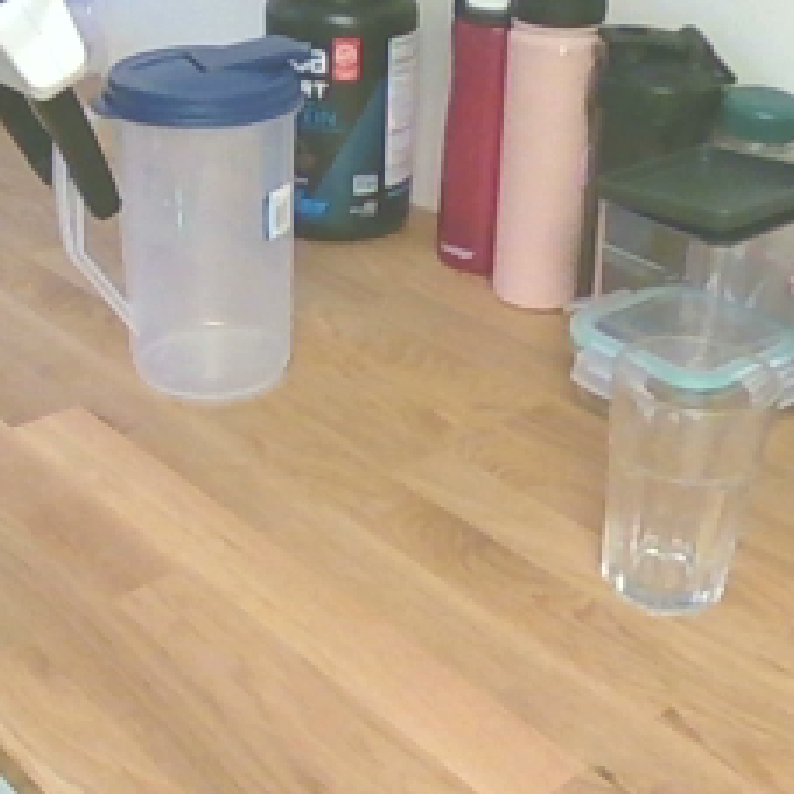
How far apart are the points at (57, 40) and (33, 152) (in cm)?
16.9
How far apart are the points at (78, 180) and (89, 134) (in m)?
0.028
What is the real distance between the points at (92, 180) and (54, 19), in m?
0.117
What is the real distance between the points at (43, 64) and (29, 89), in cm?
1.5
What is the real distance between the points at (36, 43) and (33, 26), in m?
0.009
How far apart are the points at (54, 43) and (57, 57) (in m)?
0.007
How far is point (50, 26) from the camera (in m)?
0.730
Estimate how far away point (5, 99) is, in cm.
87.2
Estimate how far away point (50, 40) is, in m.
0.732
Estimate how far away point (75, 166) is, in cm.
81.2
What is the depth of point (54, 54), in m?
0.735
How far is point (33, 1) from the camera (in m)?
0.723
